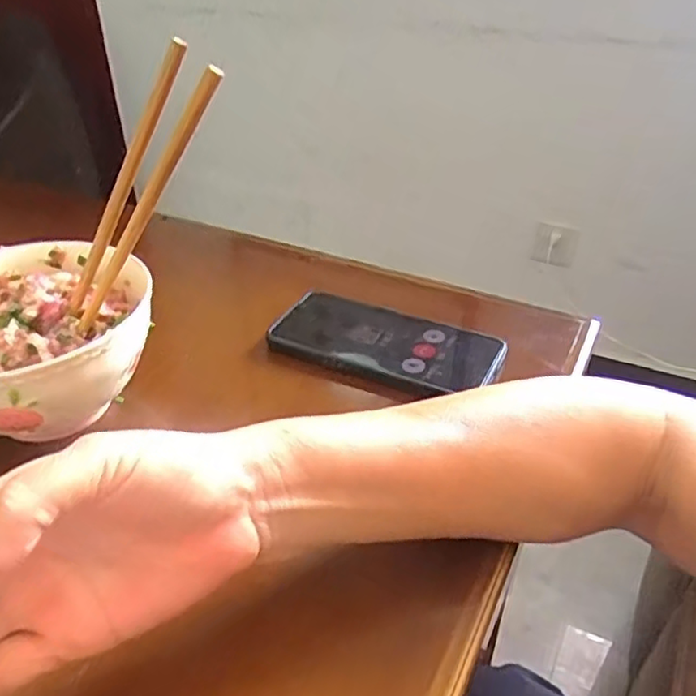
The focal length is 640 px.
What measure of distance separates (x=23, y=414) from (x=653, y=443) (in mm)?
328

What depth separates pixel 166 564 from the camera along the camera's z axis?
9.86 inches

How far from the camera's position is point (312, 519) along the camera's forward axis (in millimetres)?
277

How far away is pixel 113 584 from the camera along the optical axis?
0.807 feet

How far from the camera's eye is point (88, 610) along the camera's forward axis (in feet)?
0.796

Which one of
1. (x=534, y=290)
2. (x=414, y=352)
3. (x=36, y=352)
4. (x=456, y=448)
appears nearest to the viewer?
(x=456, y=448)

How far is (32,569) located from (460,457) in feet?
0.605

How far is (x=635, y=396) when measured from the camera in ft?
1.168

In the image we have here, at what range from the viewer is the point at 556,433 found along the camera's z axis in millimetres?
317

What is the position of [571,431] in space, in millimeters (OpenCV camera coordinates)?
(113, 42, 322)

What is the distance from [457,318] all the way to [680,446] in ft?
0.655

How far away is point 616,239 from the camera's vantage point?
148.3cm

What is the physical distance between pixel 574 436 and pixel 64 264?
0.347 meters

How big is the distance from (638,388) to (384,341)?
17.1 centimetres

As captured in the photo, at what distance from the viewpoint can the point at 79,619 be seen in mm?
241

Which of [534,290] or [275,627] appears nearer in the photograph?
[275,627]

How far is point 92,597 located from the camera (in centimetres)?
24.4

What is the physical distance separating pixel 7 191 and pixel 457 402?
175.3 centimetres

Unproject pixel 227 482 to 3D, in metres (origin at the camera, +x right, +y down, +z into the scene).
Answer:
(-0.047, 0.053, 0.251)

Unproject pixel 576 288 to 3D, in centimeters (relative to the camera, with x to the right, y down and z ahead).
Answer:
(54.8, -14.3, 153.2)

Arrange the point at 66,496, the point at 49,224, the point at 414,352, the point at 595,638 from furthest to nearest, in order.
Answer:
1. the point at 49,224
2. the point at 595,638
3. the point at 414,352
4. the point at 66,496

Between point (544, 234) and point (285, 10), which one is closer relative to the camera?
point (285, 10)

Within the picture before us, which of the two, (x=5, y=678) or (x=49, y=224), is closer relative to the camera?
(x=5, y=678)
